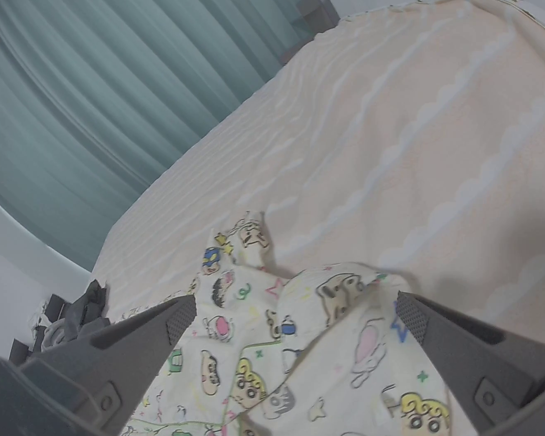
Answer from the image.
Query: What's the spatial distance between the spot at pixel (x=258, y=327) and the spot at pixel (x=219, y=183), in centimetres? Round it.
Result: Estimated: 40 cm.
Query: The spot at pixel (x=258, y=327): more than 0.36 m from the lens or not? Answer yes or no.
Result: No
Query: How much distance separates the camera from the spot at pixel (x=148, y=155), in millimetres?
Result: It's 1421 mm away.
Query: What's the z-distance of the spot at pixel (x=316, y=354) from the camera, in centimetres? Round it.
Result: Estimated at 18 cm.
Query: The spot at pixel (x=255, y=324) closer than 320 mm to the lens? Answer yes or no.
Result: Yes
